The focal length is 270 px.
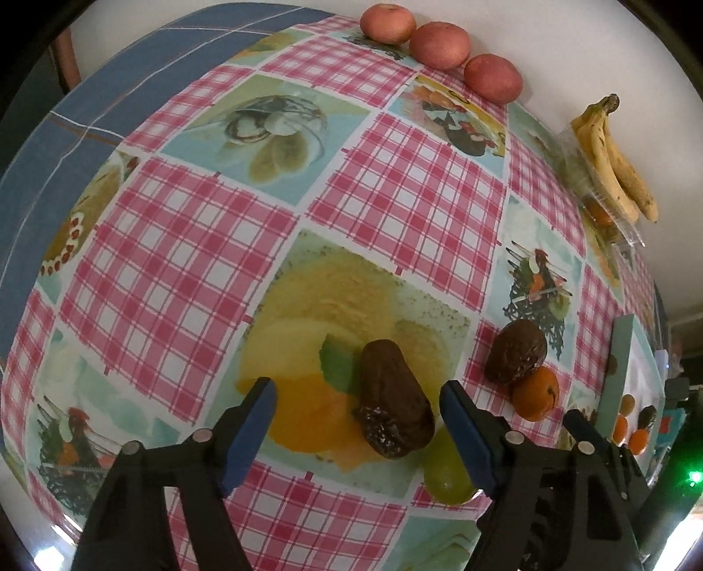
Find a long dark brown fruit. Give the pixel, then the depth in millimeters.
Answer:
(393, 401), 107 millimeters

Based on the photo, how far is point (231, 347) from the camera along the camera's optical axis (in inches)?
4.61

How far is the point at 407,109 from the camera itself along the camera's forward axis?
0.585 feet

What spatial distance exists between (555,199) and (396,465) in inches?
11.20

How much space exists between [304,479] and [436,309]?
11.5cm

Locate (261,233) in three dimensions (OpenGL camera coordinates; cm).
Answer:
(-4.9, 3.9, -13.1)

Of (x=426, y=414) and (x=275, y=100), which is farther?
(x=275, y=100)

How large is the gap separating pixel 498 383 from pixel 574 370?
112 mm

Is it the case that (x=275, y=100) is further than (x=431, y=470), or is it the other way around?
(x=275, y=100)

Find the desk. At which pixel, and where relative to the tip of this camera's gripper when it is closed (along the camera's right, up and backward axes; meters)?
(184, 247), offset (-0.090, 0.067, 0.011)

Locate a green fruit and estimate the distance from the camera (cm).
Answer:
(443, 471), 10.4 cm

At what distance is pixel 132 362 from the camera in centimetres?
10.1

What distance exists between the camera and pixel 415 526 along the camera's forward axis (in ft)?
0.39

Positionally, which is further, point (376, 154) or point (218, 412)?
point (376, 154)

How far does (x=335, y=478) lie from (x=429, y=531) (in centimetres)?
7.6

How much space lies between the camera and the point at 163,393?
0.338ft

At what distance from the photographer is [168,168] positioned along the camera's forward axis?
0.12 meters

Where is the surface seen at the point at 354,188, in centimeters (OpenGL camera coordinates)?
(-0.1, 7.3, -15.1)

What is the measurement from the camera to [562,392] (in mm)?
166

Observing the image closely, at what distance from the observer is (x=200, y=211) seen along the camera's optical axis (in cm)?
12.5
